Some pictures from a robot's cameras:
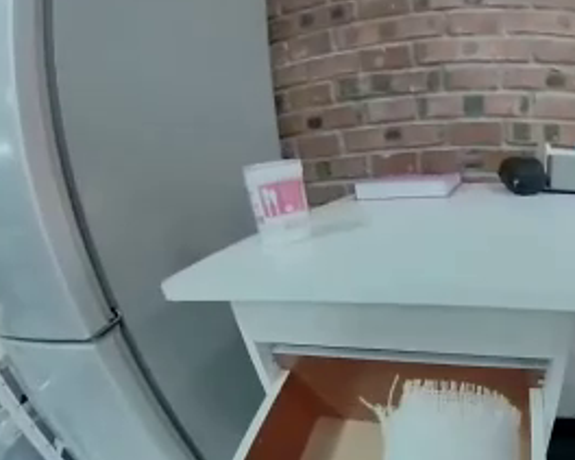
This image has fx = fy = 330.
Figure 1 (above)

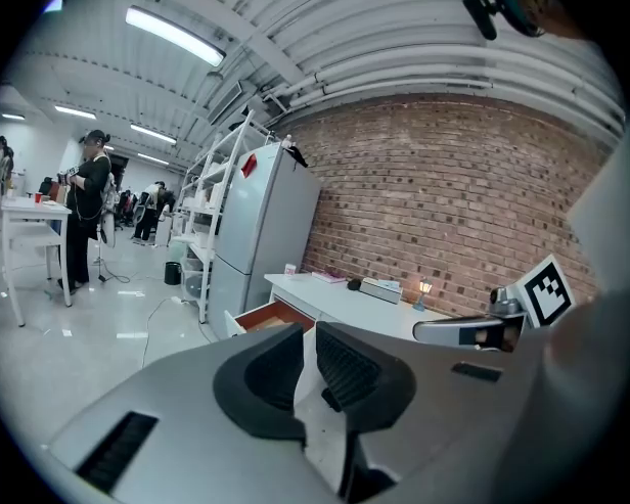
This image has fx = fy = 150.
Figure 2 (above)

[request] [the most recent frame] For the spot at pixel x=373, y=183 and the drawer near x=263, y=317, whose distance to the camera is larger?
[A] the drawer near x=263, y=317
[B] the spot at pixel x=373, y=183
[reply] [B]
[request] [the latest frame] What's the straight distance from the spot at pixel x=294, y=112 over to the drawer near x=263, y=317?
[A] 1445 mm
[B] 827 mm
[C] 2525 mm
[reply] [C]
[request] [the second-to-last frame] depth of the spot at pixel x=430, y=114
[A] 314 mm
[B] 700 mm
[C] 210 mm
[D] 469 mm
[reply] [B]
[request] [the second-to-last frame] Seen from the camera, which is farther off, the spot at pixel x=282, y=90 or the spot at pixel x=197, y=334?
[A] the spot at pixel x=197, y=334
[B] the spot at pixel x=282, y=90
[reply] [B]
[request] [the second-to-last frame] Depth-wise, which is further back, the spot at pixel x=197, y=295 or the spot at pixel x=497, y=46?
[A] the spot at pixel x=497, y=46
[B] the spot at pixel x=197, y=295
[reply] [A]
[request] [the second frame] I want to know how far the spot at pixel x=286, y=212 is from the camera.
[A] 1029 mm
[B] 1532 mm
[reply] [A]
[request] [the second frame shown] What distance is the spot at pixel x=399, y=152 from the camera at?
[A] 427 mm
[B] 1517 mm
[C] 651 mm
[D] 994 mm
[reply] [D]
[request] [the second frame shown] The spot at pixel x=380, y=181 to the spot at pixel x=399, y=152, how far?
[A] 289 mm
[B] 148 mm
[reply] [A]
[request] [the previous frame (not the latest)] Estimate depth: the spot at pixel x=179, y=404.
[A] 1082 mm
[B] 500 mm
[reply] [B]
